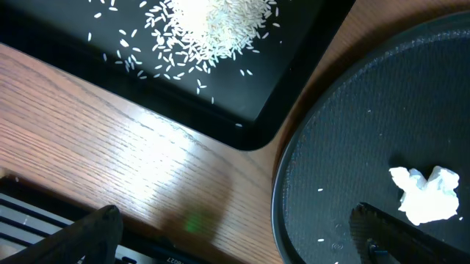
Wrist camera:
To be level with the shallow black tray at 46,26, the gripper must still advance 5.6 in.
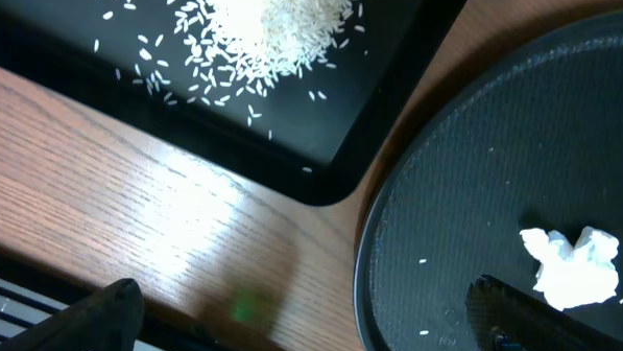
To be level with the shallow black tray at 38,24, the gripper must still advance 5.6 in.
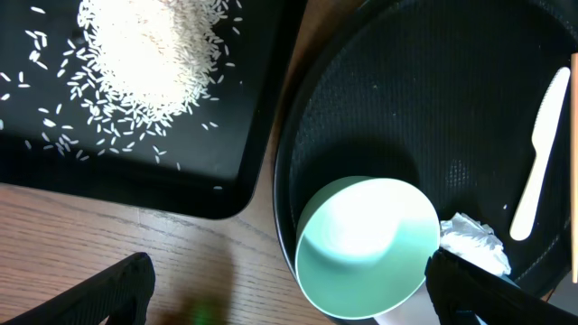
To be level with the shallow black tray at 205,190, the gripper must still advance 5.1 in.
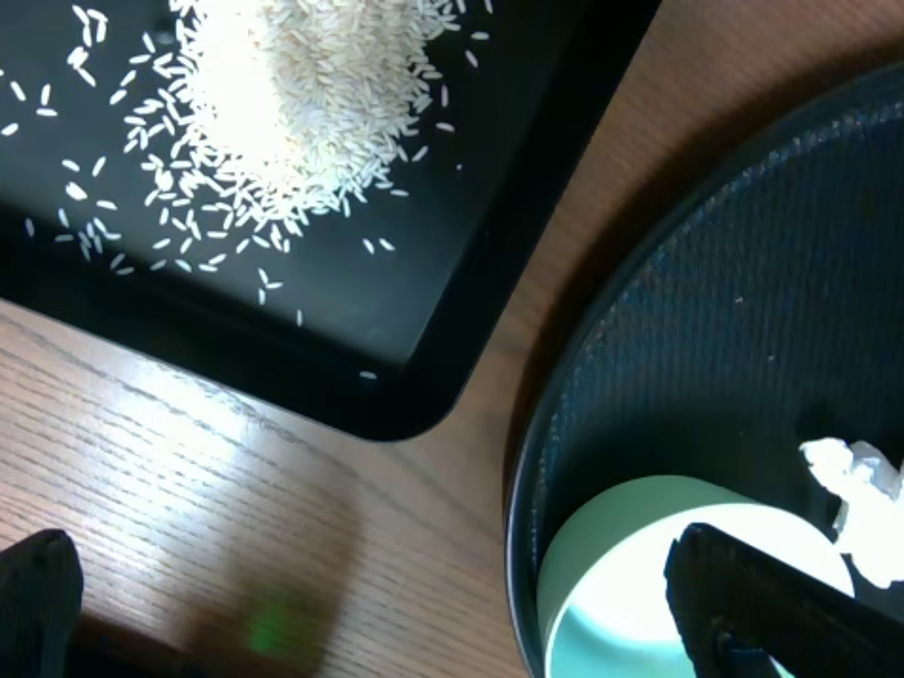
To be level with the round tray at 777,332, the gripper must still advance 6.1 in.
